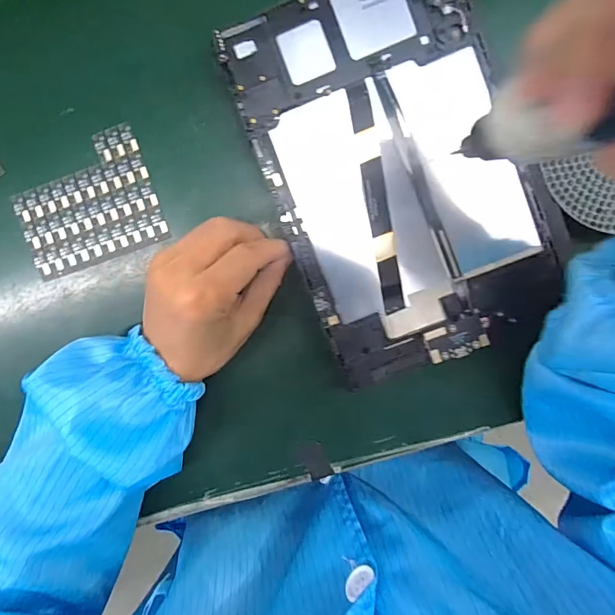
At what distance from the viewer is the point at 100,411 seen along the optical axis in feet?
0.710

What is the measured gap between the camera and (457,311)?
0.261 meters

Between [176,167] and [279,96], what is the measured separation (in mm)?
84

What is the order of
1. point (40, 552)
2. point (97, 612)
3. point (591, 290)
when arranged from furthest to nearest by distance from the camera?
point (97, 612)
point (40, 552)
point (591, 290)

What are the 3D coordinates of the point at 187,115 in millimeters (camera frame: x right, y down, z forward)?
(-84, -133, 261)

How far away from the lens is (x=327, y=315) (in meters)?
0.259

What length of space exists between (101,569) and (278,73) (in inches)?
13.38

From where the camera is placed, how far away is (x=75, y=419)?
0.681 feet

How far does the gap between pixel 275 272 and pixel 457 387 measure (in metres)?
0.181

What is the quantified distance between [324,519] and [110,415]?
166 mm

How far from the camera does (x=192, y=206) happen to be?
26.5 cm

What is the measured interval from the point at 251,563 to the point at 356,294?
191mm

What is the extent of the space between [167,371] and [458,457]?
0.246 m

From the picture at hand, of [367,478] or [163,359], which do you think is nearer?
[163,359]

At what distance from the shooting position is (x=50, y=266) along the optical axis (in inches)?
10.57

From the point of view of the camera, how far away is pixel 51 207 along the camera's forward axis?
263mm

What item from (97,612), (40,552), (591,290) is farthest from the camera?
(97,612)

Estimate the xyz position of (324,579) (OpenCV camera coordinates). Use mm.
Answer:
(8, 157, 252)

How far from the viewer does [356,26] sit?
23.2cm

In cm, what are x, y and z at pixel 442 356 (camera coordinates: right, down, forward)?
(8.3, 2.9, 26.6)

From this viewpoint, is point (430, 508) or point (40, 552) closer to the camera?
point (40, 552)

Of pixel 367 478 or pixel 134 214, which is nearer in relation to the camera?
pixel 134 214

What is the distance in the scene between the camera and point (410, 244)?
255mm
